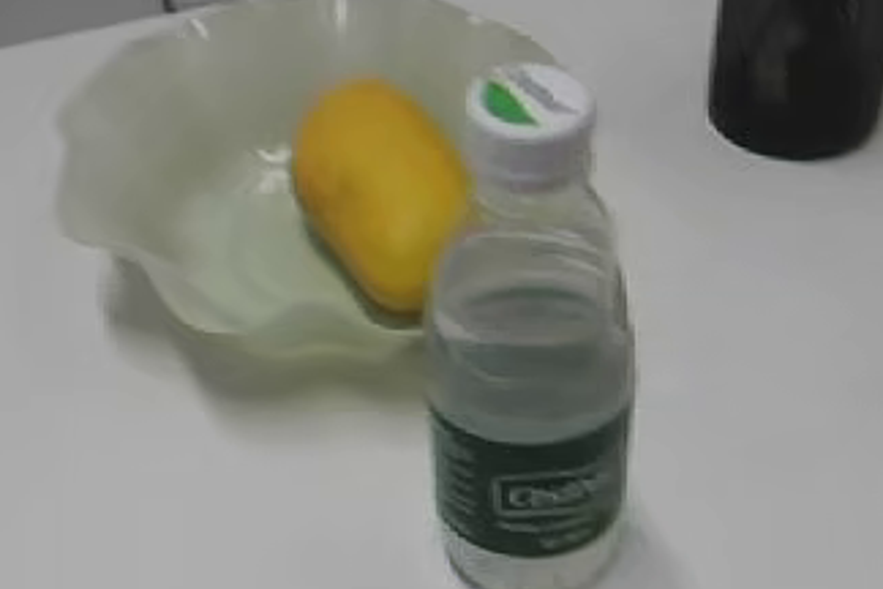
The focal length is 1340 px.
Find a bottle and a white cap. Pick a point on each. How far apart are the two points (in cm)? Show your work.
Bottle: pixel (530, 323), depth ≈ 35.0 cm
White cap: pixel (530, 113), depth ≈ 31.9 cm
Gap across the image ≈ 4.6 cm
Depth gap = 35.0 - 31.9 = 3.1 cm
Distance = √(gap across the image² + depth gap²) = √(4.6² + 3.1²) = 5.5 cm
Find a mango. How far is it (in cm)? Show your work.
Location: (385, 186)
Edge pixels: (322, 240), (448, 140)
Size in the image = √((448 - 322)² + (240 - 140)²) = 161 px
Actual size ≈ 6.2 cm
Depth = focal length × actual size / size in the image = 1340 × 6.2 / 161 = 51.6 cm
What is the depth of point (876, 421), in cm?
48.6
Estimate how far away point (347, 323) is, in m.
0.466
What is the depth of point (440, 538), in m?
0.451
